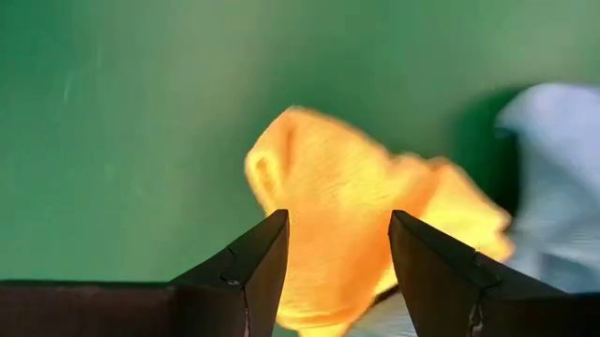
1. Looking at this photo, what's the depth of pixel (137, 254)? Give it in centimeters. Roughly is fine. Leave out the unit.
19
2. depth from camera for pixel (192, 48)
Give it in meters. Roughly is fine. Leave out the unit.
0.17
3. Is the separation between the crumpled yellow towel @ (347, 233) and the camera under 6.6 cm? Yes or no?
No.
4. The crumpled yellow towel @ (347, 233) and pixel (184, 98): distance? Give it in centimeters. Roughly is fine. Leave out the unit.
12
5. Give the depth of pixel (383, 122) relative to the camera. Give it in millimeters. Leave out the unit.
189
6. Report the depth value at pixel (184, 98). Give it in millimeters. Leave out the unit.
171
